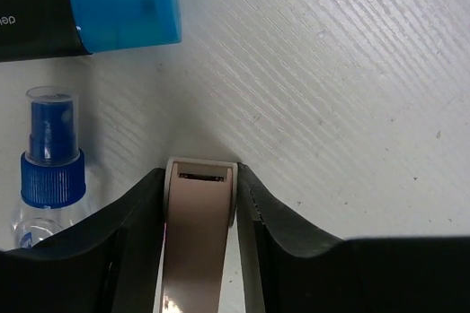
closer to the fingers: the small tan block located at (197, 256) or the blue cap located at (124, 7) small tan block
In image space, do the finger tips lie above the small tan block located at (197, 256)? yes
